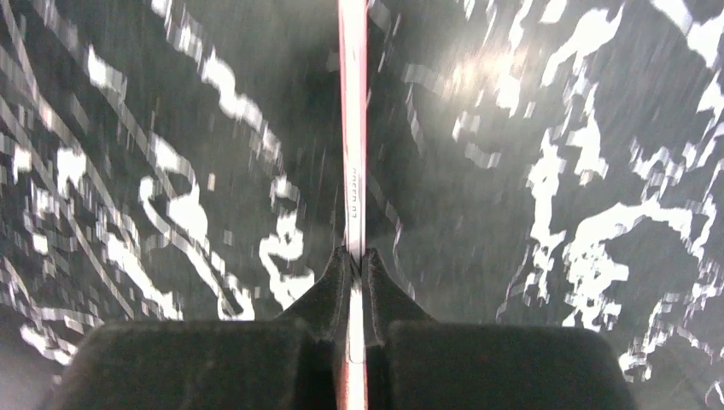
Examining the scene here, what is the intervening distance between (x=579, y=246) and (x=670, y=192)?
0.038 m

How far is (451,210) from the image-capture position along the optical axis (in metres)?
0.150

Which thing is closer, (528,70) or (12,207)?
(528,70)

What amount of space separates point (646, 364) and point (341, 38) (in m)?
0.238

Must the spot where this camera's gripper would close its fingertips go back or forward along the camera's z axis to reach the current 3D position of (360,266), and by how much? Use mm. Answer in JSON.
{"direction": "back", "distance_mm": 21}

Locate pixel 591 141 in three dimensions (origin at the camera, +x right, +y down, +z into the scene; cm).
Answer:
(8.0, -2.4, 12.9)

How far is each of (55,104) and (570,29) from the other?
0.174 meters

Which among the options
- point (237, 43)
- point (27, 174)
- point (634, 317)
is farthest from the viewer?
point (634, 317)

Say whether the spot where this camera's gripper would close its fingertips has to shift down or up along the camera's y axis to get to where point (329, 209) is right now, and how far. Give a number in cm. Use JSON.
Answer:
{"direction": "up", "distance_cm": 2.0}

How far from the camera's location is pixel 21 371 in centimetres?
24.7

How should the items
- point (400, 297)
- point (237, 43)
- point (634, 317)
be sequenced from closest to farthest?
point (400, 297) < point (237, 43) < point (634, 317)

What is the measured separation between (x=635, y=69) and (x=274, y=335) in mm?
135

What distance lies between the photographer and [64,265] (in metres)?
0.181

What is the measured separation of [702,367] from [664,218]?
0.410ft

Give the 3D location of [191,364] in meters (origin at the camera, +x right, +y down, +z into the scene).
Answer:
(-0.015, 0.013, 0.031)

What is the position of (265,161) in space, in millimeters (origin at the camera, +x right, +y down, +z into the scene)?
(-37, -18, 140)

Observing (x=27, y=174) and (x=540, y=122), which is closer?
(x=540, y=122)

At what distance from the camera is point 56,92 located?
12.8 centimetres

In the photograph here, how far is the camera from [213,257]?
173 mm

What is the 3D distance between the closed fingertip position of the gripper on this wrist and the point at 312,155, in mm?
45

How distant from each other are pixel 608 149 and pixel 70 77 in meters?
0.189

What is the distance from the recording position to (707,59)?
111mm

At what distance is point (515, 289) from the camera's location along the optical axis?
17.6 cm

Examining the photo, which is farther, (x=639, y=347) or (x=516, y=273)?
(x=639, y=347)

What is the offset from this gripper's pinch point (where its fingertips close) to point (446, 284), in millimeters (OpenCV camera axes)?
(41, 16, 26)

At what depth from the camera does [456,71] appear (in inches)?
4.61

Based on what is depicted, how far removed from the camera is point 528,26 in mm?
108
